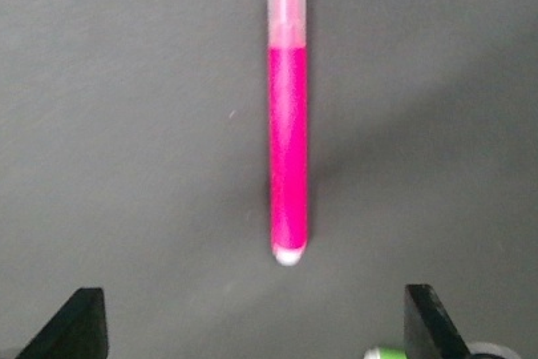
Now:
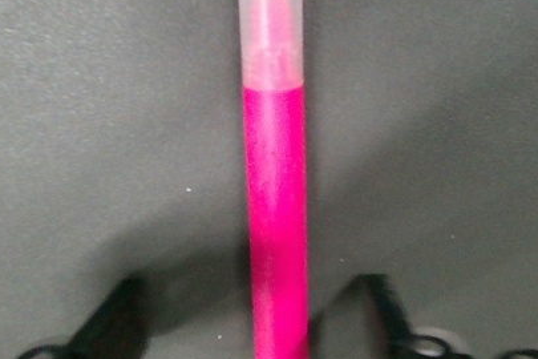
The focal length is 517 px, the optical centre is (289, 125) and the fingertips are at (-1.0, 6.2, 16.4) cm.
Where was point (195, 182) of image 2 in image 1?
[235, 109]
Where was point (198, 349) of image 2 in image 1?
[230, 222]
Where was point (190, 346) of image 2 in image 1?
[227, 222]
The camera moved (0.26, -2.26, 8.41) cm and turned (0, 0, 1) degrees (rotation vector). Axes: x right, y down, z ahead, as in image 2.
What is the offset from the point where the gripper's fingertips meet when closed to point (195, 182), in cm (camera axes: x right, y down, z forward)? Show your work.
In image 1: (235, 109)
Lens distortion: small
Corrected for the turn = (235, 109) rotated by (0, 0, -1) degrees = (235, 110)
Shift in y = 110 - 182 = -72 px
Pixels from centre = 110 - 125 = -15 px
Depth = (focal length * move down - pixels from centre * move ahead) / shift = (517 * (-2.26) - (-15) * 8.41) / (-72) = (-1168.42 - (-126.15)) / (-72) = -1042.27 / (-72) = 14.5 cm
Right of the camera = (x - centre x) * depth / focal length = (195 - 289) * 14.5 / 517 = -2.6 cm
Down from the camera = (y - centre y) * depth / focal length = (182 - 125) * 14.5 / 517 = 1.6 cm
From the fingertips = (right, down, depth) - fingertips = (-2.6, 1.6, 14.5) - (-1.0, 6.2, 16.4) = (-1.6, -4.6, -1.9) cm
If I closed now, would that point be between the fingertips? no
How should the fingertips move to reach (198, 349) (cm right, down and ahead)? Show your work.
In image 1: (230, 222)
Lens distortion: small
Corrected for the turn = (230, 222) rotated by (0, 0, -1) degrees = (232, 223)
Shift in y = 223 - 349 = -126 px
Pixels from centre = 223 - 125 = 98 px
Depth = (focal length * move down - pixels from centre * move ahead) / shift = (517 * (-2.26) - 98 * 8.41) / (-126) = (-1168.42 - 824.18) / (-126) = -1992.6 / (-126) = 15.8 cm
Right of the camera = (x - centre x) * depth / focal length = (198 - 289) * 15.8 / 517 = -2.8 cm
Down from the camera = (y - centre y) * depth / focal length = (349 - 125) * 15.8 / 517 = 6.8 cm
From the fingertips = (right, down, depth) - fingertips = (-2.8, 6.8, 15.8) - (-1.0, 6.2, 16.4) = (-1.8, 0.6, -0.6) cm
If I closed now, would that point be between the fingertips? yes
